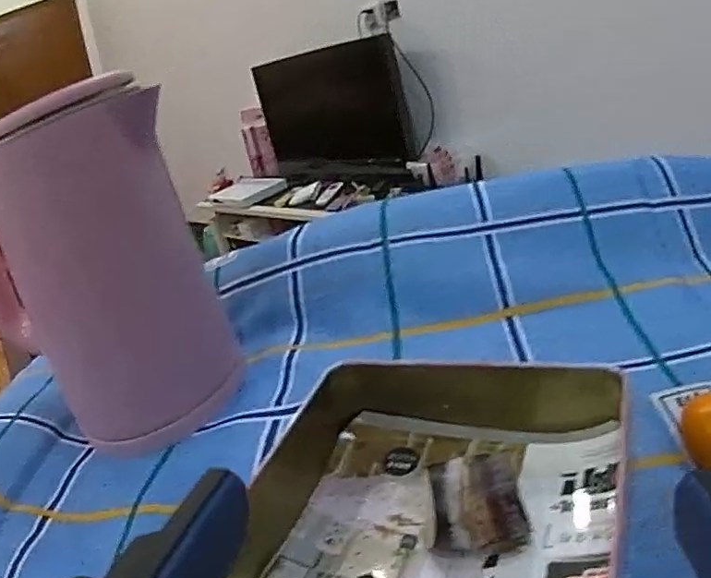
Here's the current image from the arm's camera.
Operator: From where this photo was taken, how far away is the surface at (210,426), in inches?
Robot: 14.0in
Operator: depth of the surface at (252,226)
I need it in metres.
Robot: 2.331m
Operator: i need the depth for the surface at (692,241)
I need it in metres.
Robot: 0.373m
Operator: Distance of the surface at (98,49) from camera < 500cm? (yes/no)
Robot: Yes
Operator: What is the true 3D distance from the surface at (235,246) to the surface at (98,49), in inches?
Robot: 97.7in
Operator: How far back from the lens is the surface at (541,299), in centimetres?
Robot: 37.1cm
